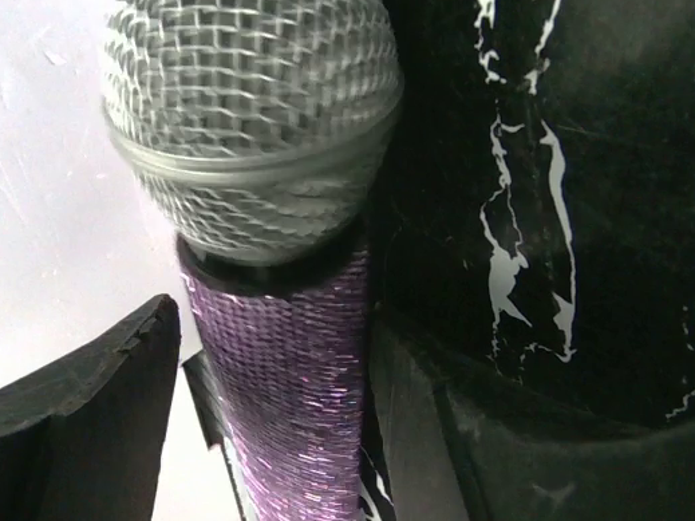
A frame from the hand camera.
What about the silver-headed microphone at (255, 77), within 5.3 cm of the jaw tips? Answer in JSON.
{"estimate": false}
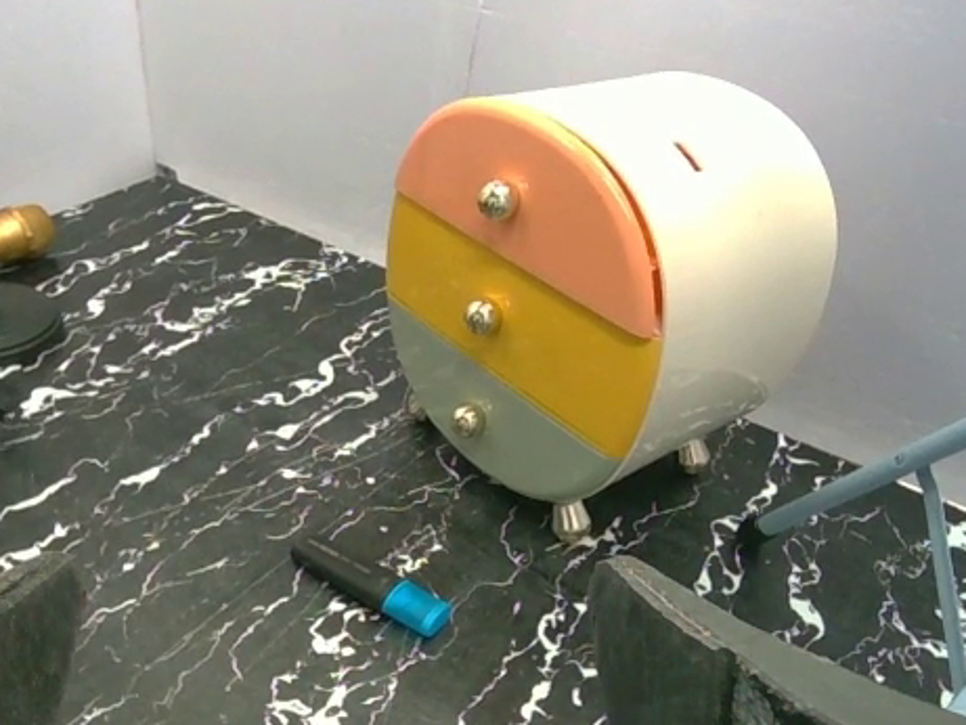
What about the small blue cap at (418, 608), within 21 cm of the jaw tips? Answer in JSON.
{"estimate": false}
